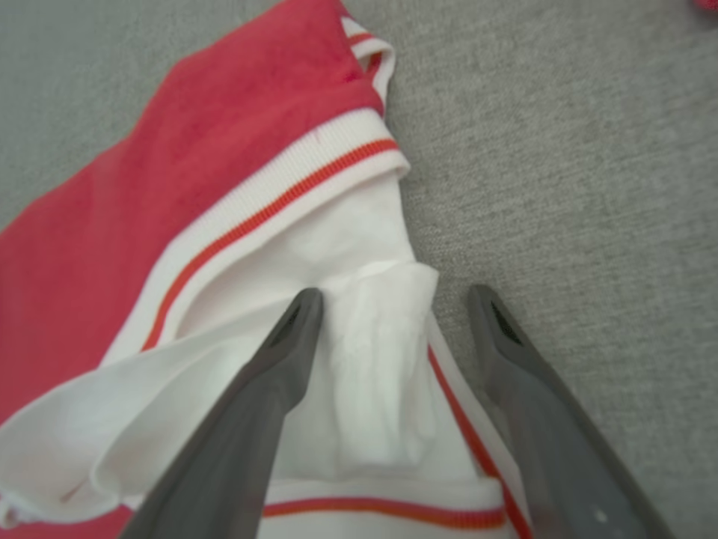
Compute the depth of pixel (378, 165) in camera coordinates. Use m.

~0.090 m

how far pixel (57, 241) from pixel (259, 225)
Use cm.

~8.5 cm

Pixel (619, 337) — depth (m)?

~0.079 m

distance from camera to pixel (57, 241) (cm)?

~12.8 cm

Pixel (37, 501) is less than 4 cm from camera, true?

No

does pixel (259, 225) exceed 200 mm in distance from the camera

No

